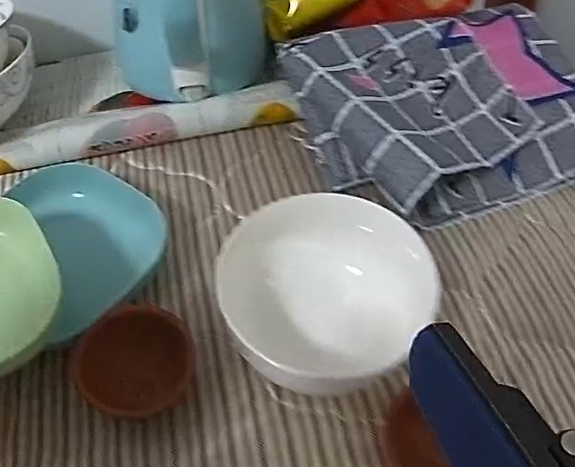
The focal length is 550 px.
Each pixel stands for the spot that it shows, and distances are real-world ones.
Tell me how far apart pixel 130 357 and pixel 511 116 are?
34.8 centimetres

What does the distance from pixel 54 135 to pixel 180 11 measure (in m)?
0.158

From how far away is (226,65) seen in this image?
461 mm

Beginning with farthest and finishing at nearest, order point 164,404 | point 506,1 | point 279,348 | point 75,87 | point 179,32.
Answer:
point 506,1 → point 75,87 → point 179,32 → point 279,348 → point 164,404

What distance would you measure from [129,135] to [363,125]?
0.192 metres

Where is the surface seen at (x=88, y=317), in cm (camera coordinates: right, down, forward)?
(-12.5, 5.6, 33.0)

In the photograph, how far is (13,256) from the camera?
317 millimetres

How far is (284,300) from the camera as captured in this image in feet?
1.082

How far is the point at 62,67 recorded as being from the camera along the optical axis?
540 millimetres

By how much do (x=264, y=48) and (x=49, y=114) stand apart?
0.723ft

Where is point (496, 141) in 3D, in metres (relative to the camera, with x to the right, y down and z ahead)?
(0.171, -0.069, 0.413)

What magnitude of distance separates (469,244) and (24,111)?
427mm

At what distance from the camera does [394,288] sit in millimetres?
319

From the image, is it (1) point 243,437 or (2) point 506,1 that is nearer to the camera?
(1) point 243,437

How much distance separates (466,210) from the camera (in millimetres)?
400

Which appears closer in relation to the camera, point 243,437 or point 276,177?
point 243,437

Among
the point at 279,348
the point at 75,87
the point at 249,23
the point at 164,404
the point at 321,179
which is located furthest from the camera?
the point at 75,87

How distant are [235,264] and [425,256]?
107 mm

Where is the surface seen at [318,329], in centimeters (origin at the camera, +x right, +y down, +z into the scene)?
(2.0, 5.9, 33.1)

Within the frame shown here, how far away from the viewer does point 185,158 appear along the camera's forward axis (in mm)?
439

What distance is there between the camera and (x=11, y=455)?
0.889ft

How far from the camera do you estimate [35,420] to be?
28.8 cm

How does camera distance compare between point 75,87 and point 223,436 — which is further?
point 75,87
